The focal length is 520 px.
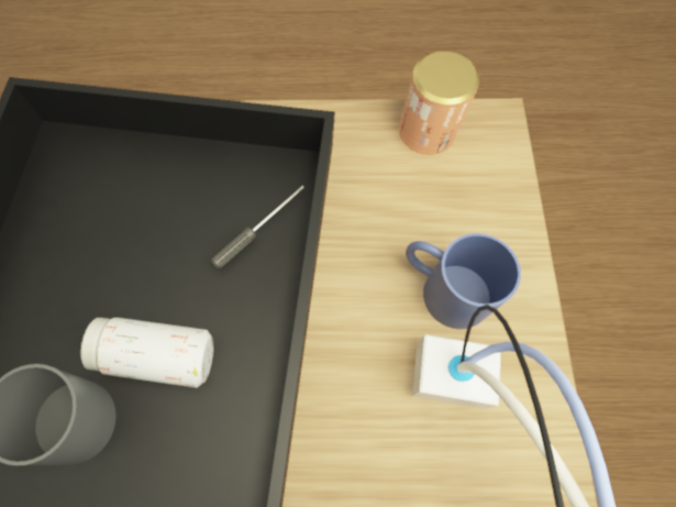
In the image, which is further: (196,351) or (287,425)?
(196,351)

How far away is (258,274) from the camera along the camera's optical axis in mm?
610

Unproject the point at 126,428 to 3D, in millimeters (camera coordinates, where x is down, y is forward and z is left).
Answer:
(185, 539, 224)

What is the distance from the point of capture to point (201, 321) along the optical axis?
1.920ft

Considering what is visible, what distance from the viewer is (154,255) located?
2.007 feet

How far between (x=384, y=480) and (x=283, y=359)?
16.2 cm

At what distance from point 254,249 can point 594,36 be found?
6.115 feet

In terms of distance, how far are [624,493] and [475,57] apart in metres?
1.434

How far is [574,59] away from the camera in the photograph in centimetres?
192.8

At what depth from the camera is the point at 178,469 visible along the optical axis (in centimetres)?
52.7

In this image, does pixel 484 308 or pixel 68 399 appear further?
pixel 68 399

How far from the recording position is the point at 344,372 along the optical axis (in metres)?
0.576

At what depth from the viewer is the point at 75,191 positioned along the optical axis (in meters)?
0.638

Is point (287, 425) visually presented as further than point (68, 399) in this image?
No

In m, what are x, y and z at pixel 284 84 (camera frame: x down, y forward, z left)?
(-0.595, 1.835, 0.192)

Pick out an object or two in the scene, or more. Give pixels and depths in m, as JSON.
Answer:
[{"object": "mug", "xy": [42, 419], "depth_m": 0.533}, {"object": "can", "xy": [438, 101], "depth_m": 0.586}, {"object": "jar", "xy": [147, 351], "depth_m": 0.511}]

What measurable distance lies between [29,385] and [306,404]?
0.280 m

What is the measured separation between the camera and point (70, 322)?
0.577 m
